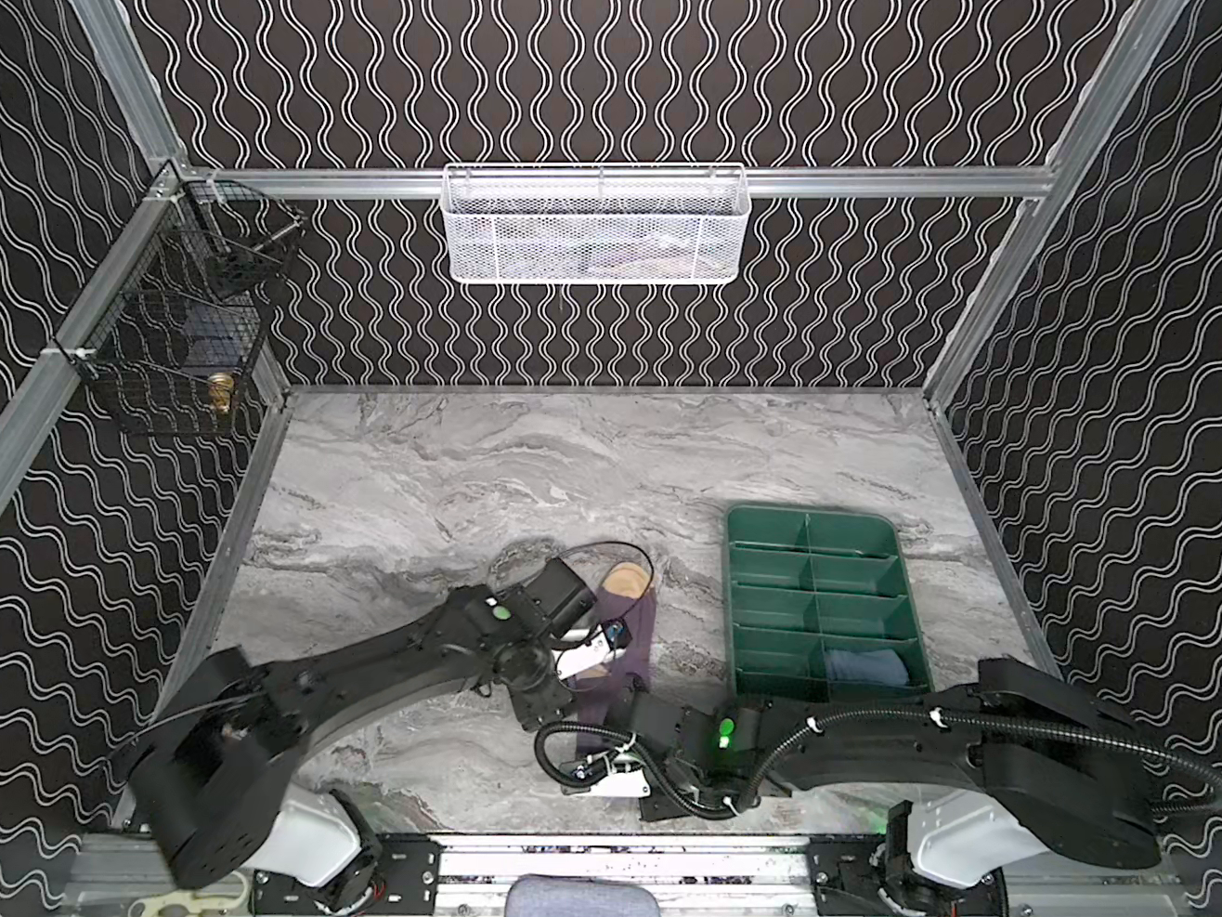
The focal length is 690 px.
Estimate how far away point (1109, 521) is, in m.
0.86
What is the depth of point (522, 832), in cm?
79.5
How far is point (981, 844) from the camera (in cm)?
54.9
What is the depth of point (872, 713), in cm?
52.9
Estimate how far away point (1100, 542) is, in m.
0.87
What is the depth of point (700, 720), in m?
0.65
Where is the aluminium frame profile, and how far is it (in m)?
(159, 128), 0.877 m
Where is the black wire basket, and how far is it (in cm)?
(175, 347), 94.8 cm
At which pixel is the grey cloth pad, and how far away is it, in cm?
(573, 914), 71.0 cm
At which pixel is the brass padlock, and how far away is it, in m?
(220, 382), 0.837 m
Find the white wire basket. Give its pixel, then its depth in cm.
(494, 223), 87.1 cm
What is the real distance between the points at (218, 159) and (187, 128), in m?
0.05
